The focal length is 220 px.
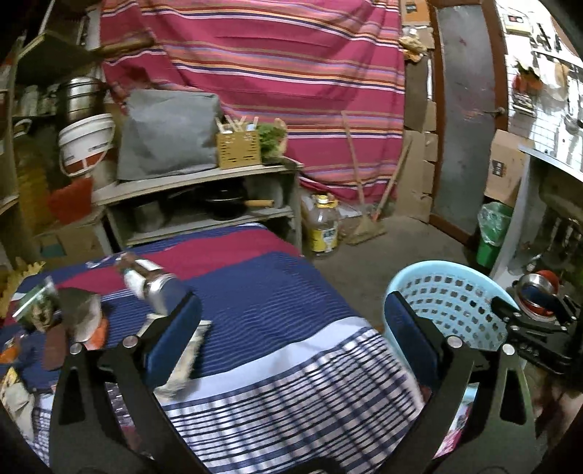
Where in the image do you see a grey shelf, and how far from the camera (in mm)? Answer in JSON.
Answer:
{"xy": [197, 179], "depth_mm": 682}

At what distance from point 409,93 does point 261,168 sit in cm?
137.8

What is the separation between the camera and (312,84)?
1051 millimetres

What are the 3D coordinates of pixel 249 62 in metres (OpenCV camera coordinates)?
(-0.209, -0.845, 0.874)

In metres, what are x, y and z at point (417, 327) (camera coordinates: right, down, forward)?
(0.050, 0.038, 0.074)

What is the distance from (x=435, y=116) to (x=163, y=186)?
1.706 metres

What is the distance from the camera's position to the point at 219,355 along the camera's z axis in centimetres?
21.3

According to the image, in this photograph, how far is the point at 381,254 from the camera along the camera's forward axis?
1.242 m

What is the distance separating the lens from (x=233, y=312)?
26.7 cm

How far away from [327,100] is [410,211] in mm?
1067

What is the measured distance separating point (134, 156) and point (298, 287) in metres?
0.878

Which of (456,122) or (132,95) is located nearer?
(132,95)

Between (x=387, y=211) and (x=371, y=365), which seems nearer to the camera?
(x=371, y=365)

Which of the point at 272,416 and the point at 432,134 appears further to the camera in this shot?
the point at 432,134

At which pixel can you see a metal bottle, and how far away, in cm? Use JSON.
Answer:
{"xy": [153, 288], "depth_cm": 23.7}

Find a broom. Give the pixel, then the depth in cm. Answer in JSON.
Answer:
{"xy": [364, 226], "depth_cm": 141.0}

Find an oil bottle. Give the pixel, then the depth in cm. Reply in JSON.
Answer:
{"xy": [323, 230], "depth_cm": 115.6}

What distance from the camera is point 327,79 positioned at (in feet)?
3.478

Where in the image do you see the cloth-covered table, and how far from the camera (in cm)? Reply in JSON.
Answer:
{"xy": [277, 310], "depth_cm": 26.9}

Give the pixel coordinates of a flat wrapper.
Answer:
(190, 350)

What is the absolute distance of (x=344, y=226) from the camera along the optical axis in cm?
142.9

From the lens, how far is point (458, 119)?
3.486 ft

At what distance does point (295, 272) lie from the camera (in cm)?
33.3
